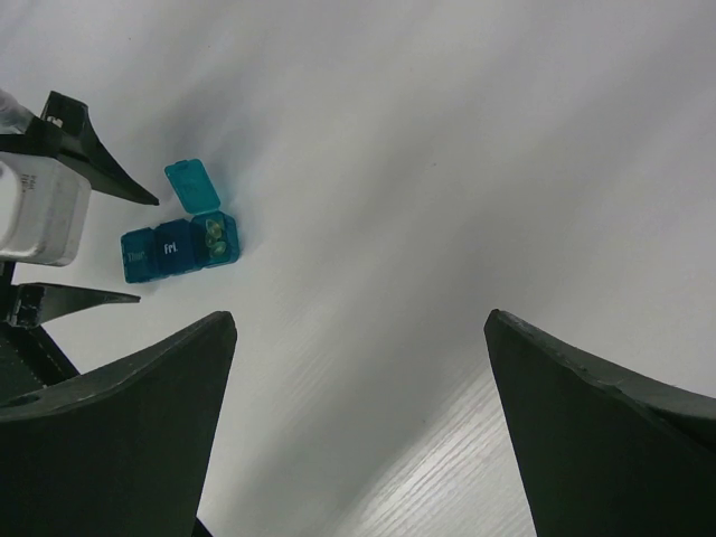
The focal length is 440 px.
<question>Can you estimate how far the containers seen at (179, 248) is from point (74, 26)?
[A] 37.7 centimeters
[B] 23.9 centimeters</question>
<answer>B</answer>
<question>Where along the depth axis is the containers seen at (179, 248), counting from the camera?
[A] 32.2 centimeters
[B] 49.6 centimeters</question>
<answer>A</answer>
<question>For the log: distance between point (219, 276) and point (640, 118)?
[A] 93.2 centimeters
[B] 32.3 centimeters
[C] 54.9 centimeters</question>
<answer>B</answer>
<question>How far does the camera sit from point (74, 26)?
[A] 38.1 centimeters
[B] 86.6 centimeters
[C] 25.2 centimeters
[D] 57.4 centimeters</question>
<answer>A</answer>
